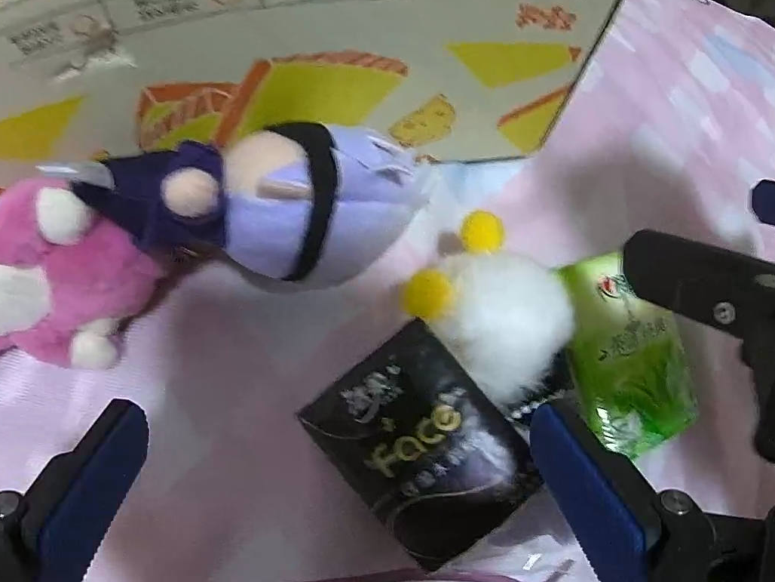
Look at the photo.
Q: If you cropped inward from the left edge of this photo, which would be cut off first, the black packet at pixel x=440, y=465 or the purple doll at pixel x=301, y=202?
A. the black packet
B. the purple doll
A: B. the purple doll
Q: A vertical line sweeps across the photo from left to right. Which does it reach last, the purple doll or the black packet at pixel x=440, y=465?
A. the black packet
B. the purple doll
A: A. the black packet
Q: Rejecting the object shown lower in the frame, which of the purple doll or the black packet at pixel x=440, y=465 would be chosen?
A. the purple doll
B. the black packet
A: A. the purple doll
